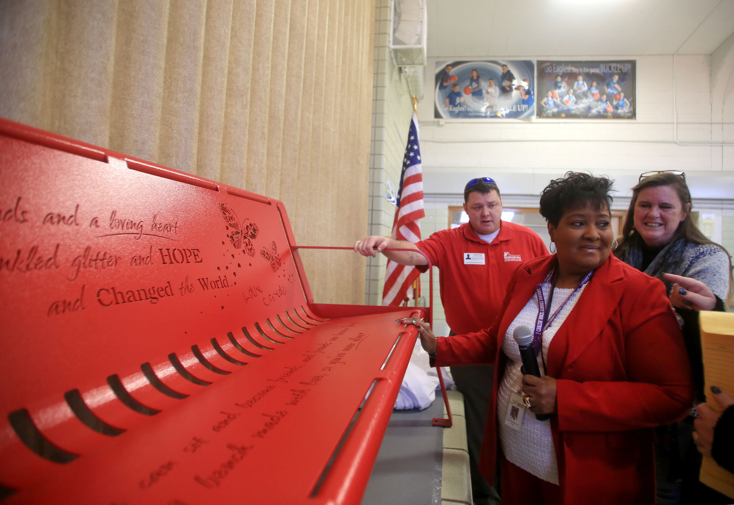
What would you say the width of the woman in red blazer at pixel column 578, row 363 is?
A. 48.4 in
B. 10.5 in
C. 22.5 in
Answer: C
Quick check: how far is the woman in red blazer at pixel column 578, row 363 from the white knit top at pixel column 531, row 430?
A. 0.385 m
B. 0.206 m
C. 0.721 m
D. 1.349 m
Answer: B
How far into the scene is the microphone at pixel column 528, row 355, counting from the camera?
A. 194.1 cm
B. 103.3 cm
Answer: B
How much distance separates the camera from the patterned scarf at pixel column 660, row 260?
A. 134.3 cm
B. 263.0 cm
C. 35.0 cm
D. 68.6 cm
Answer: A
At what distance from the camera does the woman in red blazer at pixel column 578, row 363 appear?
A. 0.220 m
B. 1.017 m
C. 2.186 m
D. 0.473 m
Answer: B
